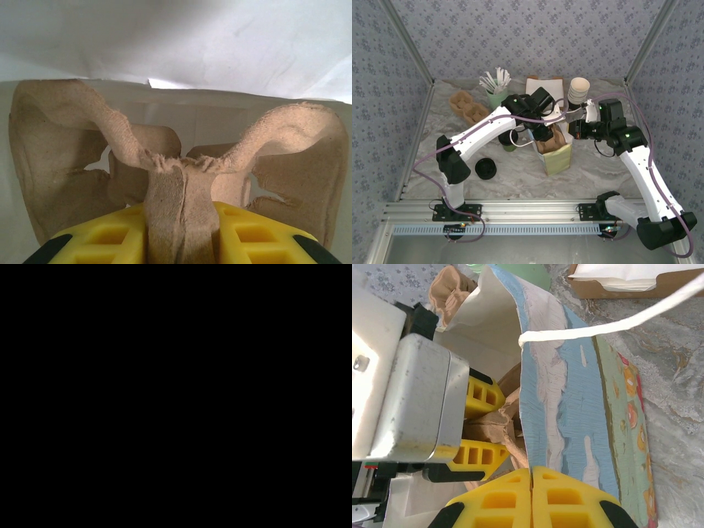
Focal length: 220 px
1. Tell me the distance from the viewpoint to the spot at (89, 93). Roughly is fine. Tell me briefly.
Approximately 7 centimetres.
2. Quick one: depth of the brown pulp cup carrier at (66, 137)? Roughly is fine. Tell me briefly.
Roughly 9 centimetres.
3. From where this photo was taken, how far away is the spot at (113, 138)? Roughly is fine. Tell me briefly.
Somewhere near 6 centimetres.
